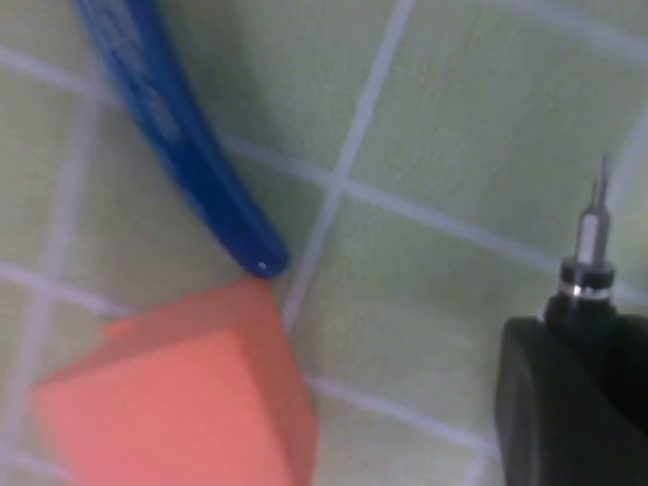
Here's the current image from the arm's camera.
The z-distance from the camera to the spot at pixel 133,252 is 16.1 centimeters.
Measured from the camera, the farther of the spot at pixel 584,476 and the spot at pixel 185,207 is the spot at pixel 185,207.
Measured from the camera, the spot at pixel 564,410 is 8.7 centimeters away.
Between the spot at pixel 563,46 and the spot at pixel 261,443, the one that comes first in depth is the spot at pixel 261,443.
